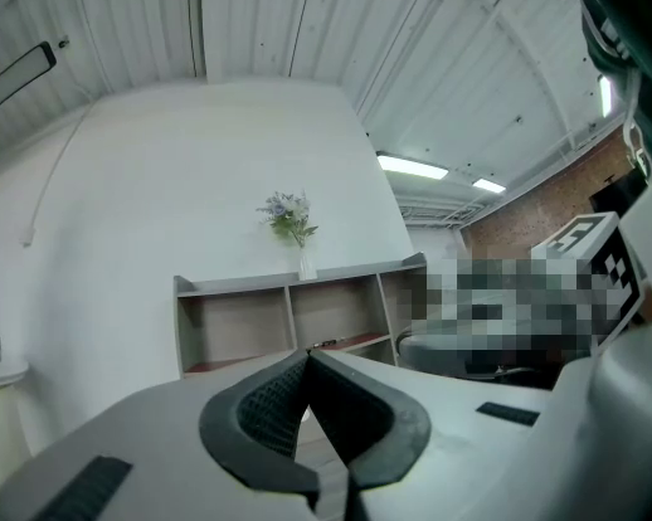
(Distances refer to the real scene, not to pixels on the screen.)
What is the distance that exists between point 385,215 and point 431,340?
909 mm

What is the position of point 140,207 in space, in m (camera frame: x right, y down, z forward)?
(-0.772, -0.228, 0.568)

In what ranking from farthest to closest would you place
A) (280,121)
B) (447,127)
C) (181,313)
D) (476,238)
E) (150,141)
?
(476,238), (447,127), (280,121), (150,141), (181,313)

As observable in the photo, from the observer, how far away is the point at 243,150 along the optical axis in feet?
2.650

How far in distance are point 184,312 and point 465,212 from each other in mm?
6528

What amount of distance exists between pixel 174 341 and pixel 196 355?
0.340 ft

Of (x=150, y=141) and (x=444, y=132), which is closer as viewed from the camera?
(x=150, y=141)

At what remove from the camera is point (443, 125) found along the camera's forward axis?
1980mm

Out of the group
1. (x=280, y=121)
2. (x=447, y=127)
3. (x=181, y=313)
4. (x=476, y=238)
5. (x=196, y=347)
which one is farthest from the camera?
(x=476, y=238)

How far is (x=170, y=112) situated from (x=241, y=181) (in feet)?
2.497

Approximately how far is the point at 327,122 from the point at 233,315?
1239 millimetres

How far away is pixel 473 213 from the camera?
499.1cm

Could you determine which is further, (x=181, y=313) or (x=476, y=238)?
(x=476, y=238)

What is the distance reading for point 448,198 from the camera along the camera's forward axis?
3.969m

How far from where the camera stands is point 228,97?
2.960 feet

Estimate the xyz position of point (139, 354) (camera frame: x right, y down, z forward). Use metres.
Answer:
(-0.635, 0.331, 0.436)

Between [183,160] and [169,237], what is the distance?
0.408 metres

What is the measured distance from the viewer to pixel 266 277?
66.9 centimetres

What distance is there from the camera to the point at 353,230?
861mm

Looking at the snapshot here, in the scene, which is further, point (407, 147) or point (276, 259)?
point (407, 147)

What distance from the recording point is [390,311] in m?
0.786

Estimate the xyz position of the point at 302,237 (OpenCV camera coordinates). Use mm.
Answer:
(-83, -85, 678)

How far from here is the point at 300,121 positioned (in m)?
0.999
